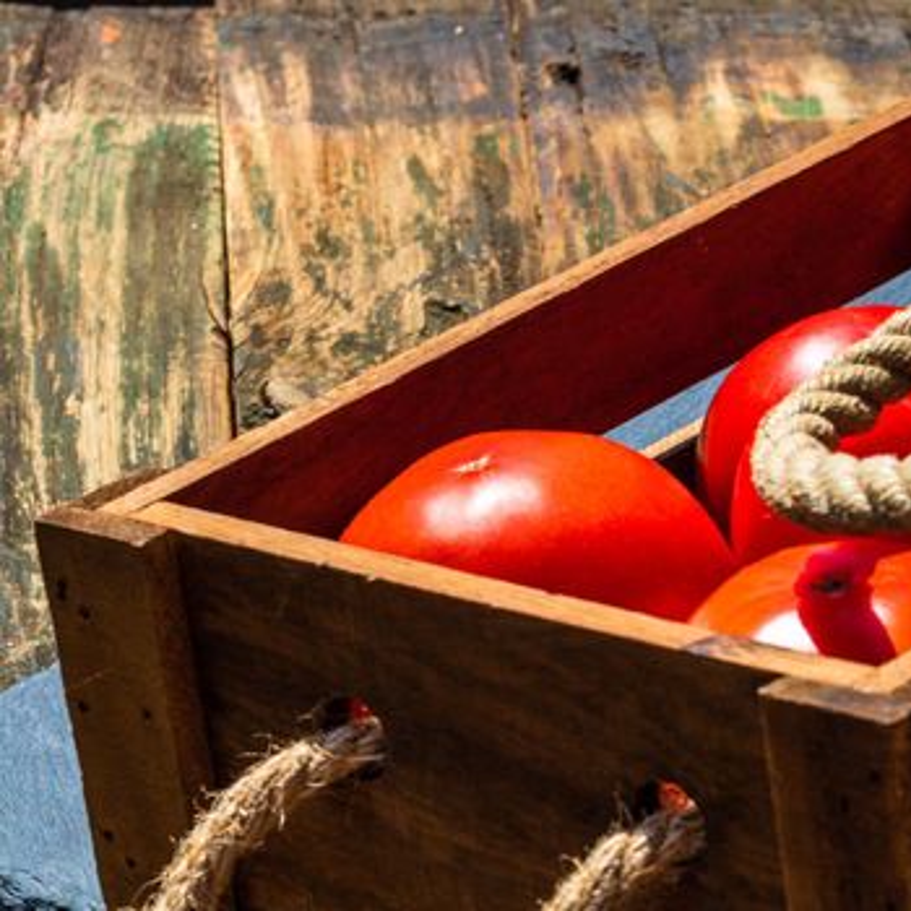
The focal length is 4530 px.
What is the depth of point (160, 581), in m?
0.948
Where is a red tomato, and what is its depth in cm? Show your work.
Location: (550, 519)
Edge pixels: (378, 493), (727, 550)
Apparent size = √((727 − 378)² + (550 − 493)²) = 354 px
Physical size ≈ 7.6 cm
Distance = focal length × physical size ÷ apparent size = 4530 × 7.6 ÷ 354 = 97.3 cm
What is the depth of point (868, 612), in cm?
89.9
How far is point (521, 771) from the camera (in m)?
0.903
